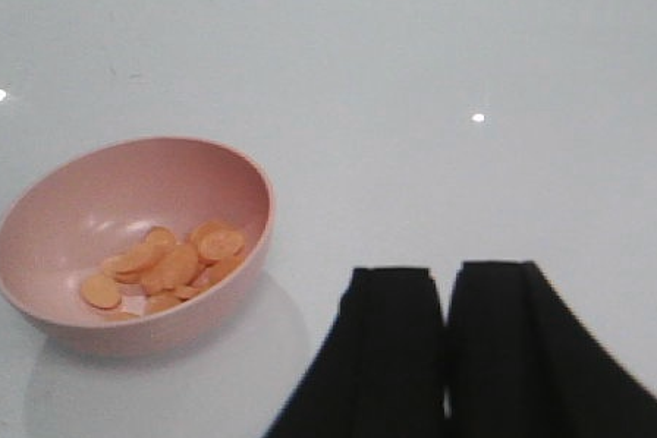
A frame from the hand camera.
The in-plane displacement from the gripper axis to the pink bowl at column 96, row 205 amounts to 19 centimetres left and 11 centimetres down.
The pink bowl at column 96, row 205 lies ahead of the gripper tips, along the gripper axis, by 26 centimetres.
